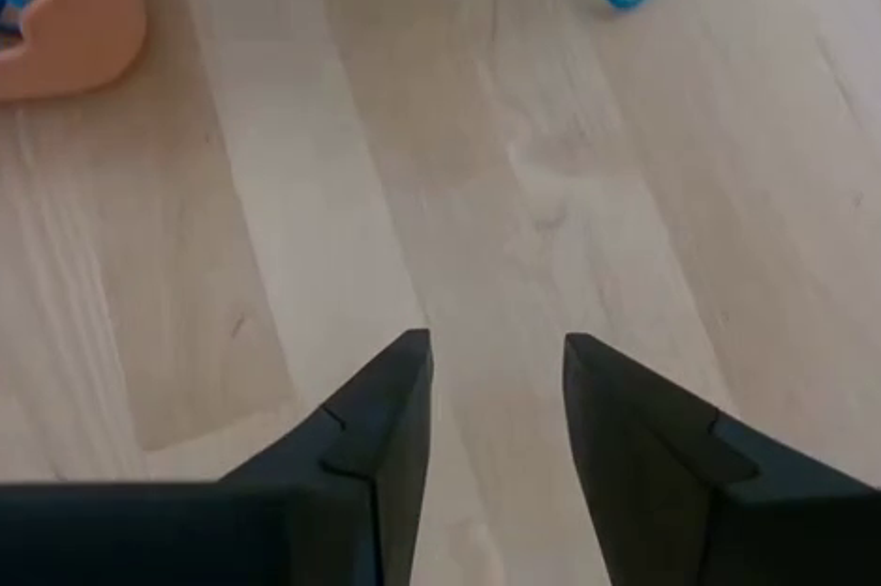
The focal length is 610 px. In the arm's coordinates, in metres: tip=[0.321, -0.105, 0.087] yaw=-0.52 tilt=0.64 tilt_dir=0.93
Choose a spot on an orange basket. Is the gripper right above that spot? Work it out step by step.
Orange basket: at (81, 23)
Spot straight below the gripper: (452, 386)
Gap right in the picture ≈ -0.107 m
Gap up in the picture ≈ 0.094 m
Picture right, in the arm's axes = (cos(yaw), sin(yaw)) = (cos(-0.52), sin(-0.52)) = (0.868, -0.497)
Picture up, in the arm's axes = (-sin(yaw), cos(yaw)) = (0.497, 0.868)
Move = gap right * picture right + gap up * picture up = -0.107 * (0.868, -0.497) + 0.094 * (0.497, 0.868) = (-0.046, 0.135) m
Goal = tip + move = (0.321, -0.105) + (-0.046, 0.135) = (0.275, 0.030) m
Length of the move = sqrt((-0.046)^2 + 0.135^2) = 0.143 m
Lined up (within 0.02 m)? 0.143 >= 0.02, so no
